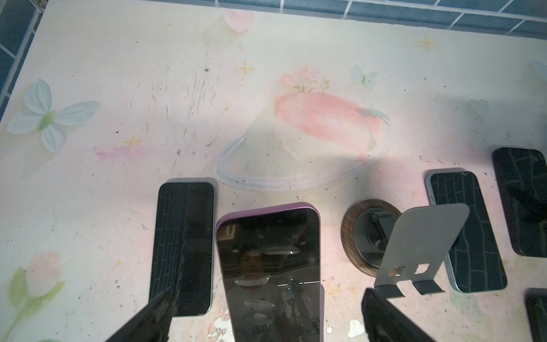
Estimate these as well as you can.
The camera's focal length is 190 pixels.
Relative to the jaws, the side-to-side position of the flat phone at (183, 246) is 3.9 in left.
The arm's lateral step to align the jaws with the purple-cased phone at (268, 261) is 0.1 in right.
From the viewpoint of this photo, the flat phone at (183, 246) is 9.3 in away.
